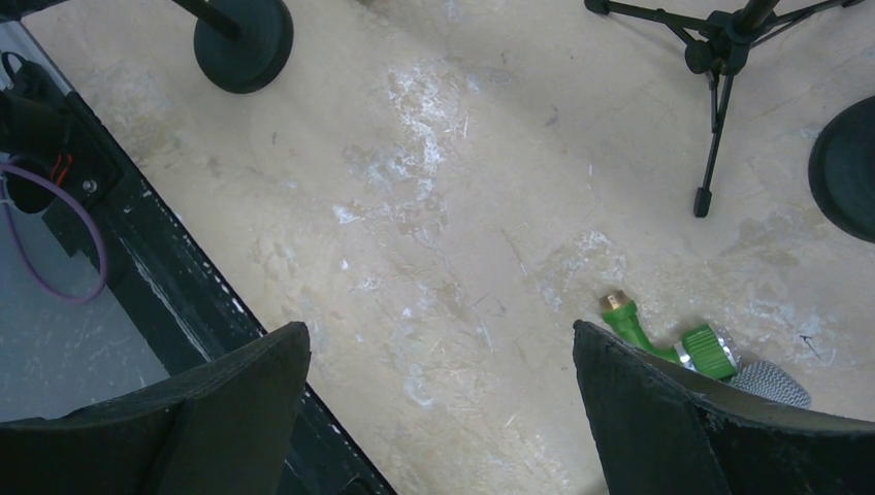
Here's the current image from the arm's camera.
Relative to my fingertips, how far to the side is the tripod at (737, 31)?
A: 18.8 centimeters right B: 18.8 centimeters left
A
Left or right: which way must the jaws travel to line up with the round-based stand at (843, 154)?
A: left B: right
B
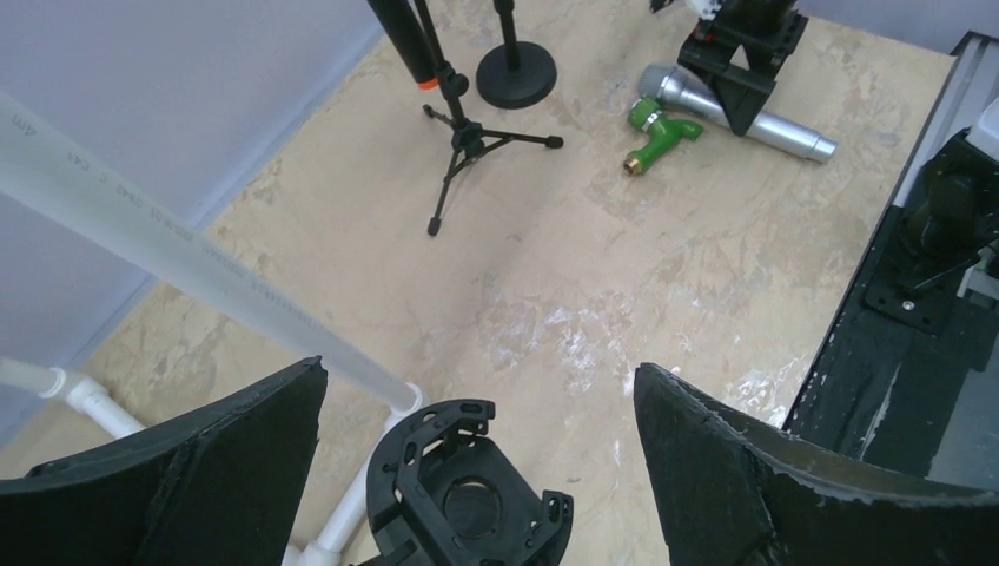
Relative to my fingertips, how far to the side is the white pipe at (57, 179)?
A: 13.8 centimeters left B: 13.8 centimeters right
A
